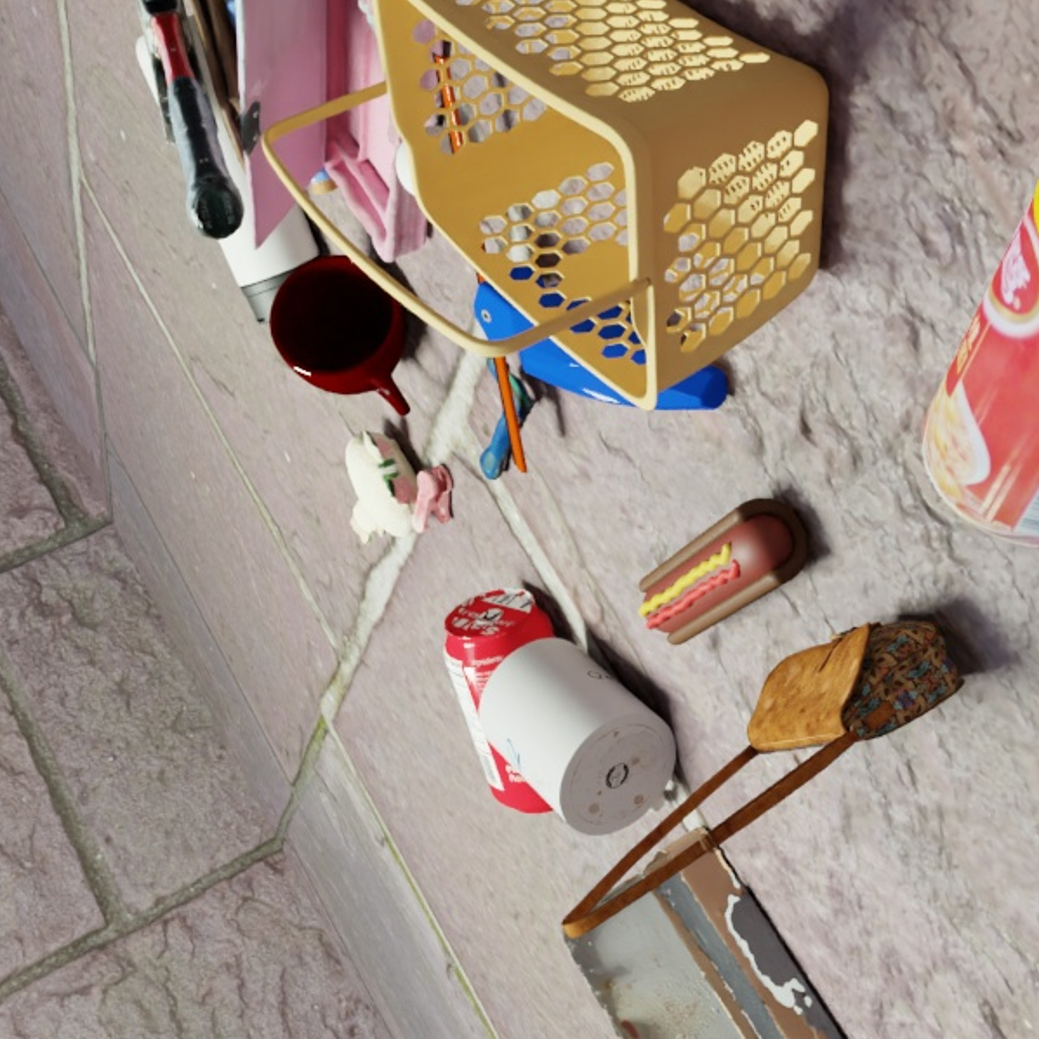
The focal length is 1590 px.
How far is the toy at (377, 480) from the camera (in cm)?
118.6
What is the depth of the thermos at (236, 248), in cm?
116.3
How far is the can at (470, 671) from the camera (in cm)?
107.1
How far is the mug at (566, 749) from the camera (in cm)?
99.2
